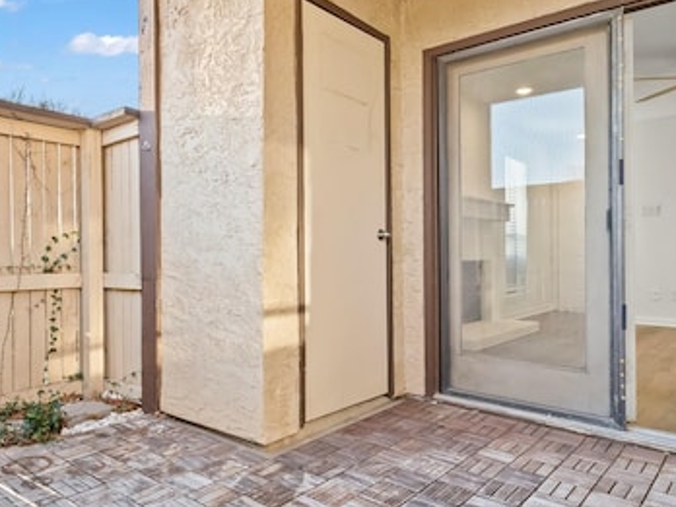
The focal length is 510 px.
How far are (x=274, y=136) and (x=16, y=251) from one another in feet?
6.06

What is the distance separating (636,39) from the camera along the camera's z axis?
16.5 ft

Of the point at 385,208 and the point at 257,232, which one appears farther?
the point at 385,208

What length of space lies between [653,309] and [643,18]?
426 cm

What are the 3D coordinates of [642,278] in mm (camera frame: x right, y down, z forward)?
(3958, 347, 7462)

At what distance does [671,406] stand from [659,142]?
505 centimetres

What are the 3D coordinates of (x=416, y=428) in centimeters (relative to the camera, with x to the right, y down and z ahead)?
(40, 95, 284)

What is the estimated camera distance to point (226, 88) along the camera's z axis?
2.60 metres

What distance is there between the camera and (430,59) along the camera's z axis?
11.2ft

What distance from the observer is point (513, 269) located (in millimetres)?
3214

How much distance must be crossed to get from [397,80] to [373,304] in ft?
4.83

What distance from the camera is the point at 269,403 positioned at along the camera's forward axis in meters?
2.48

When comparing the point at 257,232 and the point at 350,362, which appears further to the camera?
the point at 350,362

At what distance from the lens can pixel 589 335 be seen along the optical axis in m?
2.96

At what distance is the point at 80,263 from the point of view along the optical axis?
3.31 m

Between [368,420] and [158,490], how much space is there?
1327 millimetres

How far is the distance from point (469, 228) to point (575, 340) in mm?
877

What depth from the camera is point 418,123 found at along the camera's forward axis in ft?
11.3

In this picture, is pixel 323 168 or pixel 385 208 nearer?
pixel 323 168

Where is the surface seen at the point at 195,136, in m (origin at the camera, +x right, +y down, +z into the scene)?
(-0.80, -0.64, 2.73)

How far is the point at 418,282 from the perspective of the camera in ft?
11.2
